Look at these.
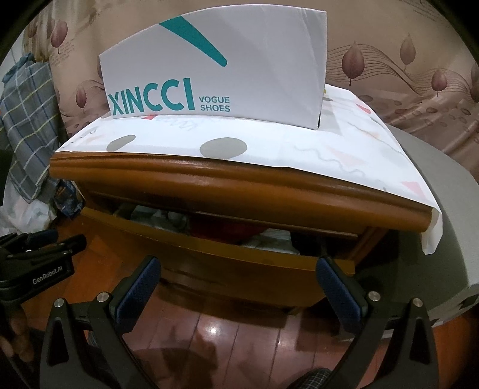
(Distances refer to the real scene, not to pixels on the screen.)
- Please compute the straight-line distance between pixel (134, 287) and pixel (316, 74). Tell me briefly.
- The distance is about 181 mm.
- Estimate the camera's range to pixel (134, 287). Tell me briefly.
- It's roughly 73 mm from the lens.
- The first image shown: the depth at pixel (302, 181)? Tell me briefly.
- The camera is 98 mm from pixel (302, 181).
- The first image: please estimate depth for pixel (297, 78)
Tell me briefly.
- 113 mm, roughly.
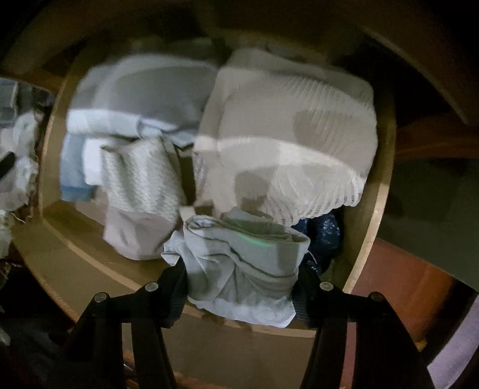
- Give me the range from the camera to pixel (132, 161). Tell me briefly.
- The camera is 151 mm from pixel (132, 161).
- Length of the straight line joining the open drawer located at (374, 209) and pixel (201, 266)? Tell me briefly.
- The distance is about 125 mm.
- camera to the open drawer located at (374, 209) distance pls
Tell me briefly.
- The open drawer located at (374, 209) sits about 110 mm away.
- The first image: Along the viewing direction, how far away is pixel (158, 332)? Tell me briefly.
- It's 402 mm away.
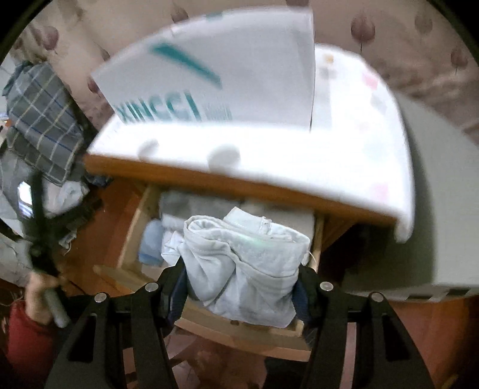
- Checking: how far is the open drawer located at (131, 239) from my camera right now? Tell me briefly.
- About 341 mm.
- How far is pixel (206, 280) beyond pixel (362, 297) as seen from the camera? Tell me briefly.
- Something like 27 mm.
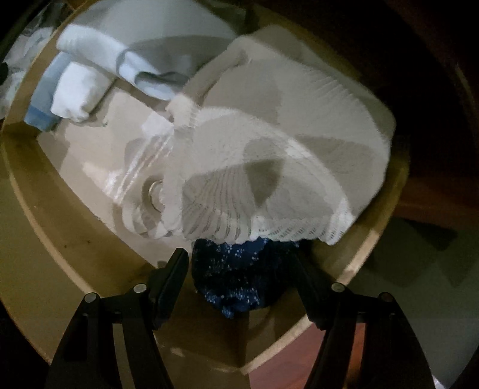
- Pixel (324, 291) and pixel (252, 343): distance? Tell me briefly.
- I'd say 75 mm.
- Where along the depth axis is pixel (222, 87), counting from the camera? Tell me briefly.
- Depth: 94 mm.
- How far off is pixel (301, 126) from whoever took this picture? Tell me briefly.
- It's roughly 81 mm from the lens.
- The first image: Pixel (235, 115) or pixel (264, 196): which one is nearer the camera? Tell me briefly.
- Pretty sure it's pixel (264, 196).
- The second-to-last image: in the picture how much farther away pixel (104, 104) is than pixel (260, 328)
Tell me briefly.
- Close to 281 mm.
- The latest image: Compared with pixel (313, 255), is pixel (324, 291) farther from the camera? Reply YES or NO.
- NO
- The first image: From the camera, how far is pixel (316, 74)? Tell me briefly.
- Roughly 107 mm from the viewpoint.
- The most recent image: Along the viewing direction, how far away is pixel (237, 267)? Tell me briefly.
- That's 121 mm.
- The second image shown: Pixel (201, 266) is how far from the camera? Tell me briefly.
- It's roughly 95 mm from the lens.
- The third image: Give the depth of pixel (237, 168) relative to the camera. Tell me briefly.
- It's about 164 mm away.
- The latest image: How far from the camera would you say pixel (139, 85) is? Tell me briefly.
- Approximately 90 mm.
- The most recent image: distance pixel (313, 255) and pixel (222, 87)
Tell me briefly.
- Estimated: 125 mm.
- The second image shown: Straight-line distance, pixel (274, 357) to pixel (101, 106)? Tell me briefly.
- Around 235 mm.
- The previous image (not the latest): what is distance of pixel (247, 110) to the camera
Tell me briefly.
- 170 mm or so.
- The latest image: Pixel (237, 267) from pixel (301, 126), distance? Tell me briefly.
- The distance is about 96 mm.
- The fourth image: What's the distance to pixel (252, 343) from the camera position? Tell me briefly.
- It's roughly 105 mm from the lens.
